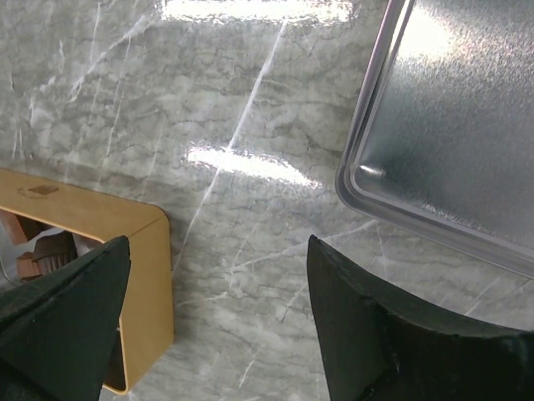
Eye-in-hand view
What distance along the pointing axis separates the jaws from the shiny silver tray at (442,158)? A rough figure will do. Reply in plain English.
4 centimetres in the pointing direction.
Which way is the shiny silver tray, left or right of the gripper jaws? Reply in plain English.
Hmm, right.
